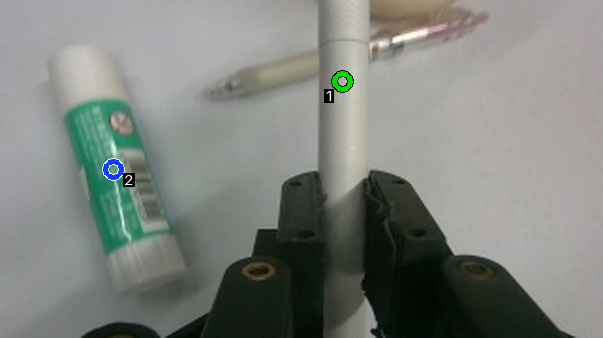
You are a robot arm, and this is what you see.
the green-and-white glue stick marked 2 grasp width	2 cm.
